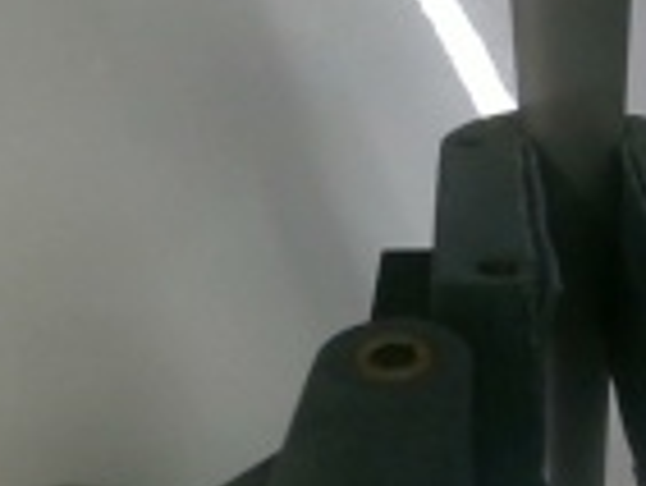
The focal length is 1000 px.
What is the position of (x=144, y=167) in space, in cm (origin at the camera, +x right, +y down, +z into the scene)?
(-3.3, -1.5, 19.8)

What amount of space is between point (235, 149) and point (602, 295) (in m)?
0.11

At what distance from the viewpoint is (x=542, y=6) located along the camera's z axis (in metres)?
0.08

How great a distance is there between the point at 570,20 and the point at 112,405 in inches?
4.77

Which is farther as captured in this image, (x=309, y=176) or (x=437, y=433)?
(x=309, y=176)

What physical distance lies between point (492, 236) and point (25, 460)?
0.12 metres

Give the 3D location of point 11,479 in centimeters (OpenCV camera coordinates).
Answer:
(-4.9, 3.7, 17.5)

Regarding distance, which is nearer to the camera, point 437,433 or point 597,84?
point 437,433

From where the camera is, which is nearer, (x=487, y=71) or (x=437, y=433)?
(x=437, y=433)

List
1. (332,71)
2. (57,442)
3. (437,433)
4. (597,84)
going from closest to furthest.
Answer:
(437,433), (597,84), (57,442), (332,71)

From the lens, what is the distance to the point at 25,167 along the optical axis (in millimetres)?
201

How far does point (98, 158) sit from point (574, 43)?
0.438 ft

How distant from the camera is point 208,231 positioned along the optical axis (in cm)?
19.0

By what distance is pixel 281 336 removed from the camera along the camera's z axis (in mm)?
179

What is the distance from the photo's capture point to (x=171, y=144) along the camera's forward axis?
0.654ft

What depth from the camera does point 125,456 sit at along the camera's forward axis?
17.5 centimetres

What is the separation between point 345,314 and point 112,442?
43 mm

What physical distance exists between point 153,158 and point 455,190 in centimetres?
11.9

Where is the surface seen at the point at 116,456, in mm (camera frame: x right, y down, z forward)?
(-33, 34, 175)

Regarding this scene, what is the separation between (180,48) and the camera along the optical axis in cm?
20.9

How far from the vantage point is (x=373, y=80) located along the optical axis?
0.20 meters

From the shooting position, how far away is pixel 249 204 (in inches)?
7.54

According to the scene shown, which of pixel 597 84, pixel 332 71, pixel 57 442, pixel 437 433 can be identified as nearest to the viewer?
pixel 437 433
